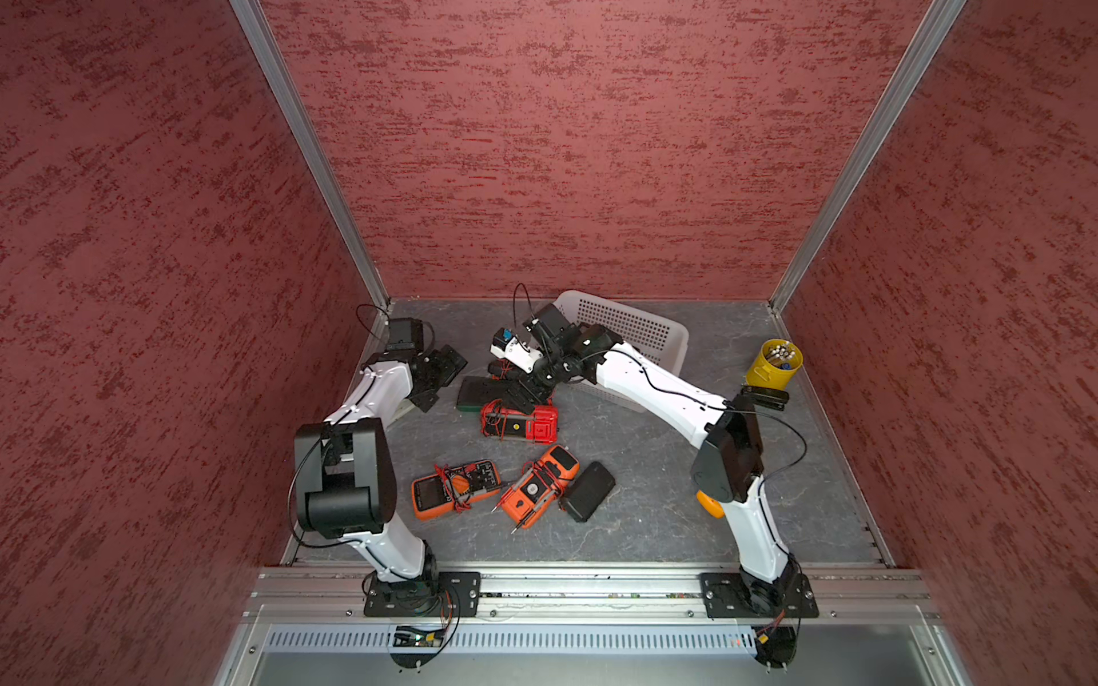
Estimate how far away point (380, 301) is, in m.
1.25
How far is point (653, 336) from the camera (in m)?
1.08
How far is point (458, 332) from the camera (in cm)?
116.7
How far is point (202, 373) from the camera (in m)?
0.65
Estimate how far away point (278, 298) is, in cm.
81.6
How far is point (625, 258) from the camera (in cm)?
115.0
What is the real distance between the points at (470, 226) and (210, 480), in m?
0.73
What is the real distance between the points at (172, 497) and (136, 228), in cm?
37.6
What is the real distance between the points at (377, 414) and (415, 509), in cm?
36.3
